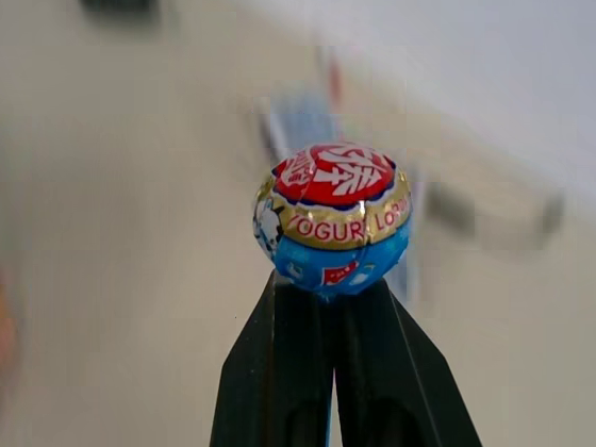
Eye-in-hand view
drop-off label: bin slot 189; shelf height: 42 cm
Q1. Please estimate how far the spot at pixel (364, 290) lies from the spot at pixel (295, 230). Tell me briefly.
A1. Straight line: 1.7 cm.

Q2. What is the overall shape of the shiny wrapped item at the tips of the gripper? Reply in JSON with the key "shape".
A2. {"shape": "round"}

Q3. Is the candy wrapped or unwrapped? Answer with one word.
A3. Wrapped

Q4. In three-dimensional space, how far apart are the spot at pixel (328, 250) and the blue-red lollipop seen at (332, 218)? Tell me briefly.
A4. 0.5 cm or so.

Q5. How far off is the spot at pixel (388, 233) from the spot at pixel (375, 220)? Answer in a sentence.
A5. They're about 0.3 cm apart.

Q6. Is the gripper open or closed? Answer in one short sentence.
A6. The gripper is closed, with its fingers nearly together.

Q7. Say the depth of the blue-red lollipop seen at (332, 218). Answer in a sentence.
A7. It's about 6.7 cm away.

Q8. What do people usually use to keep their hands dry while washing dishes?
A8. Rubber gloves

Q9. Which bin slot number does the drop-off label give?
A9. Slot 189

